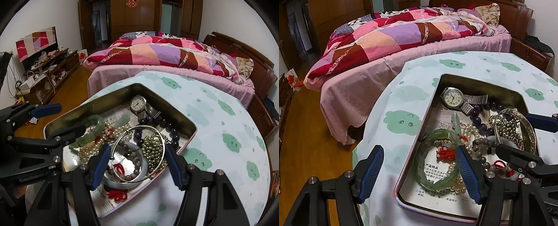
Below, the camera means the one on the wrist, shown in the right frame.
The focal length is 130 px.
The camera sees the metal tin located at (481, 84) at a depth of 8.0 in.
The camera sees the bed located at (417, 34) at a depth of 30.5 in.
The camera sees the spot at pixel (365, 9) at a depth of 84.4 in.
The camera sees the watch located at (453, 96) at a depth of 8.6 in.
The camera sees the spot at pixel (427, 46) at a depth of 31.9 in.
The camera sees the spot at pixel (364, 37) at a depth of 27.8 in.
